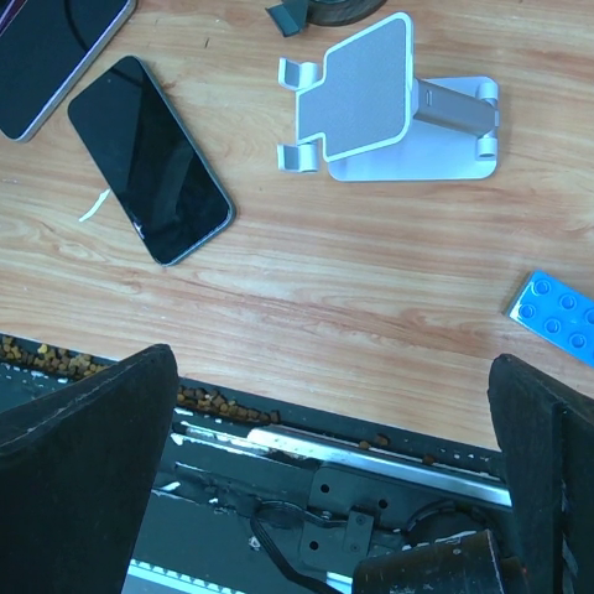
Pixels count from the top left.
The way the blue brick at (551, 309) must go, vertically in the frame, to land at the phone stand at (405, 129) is up.
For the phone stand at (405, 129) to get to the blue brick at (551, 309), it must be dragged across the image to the right.
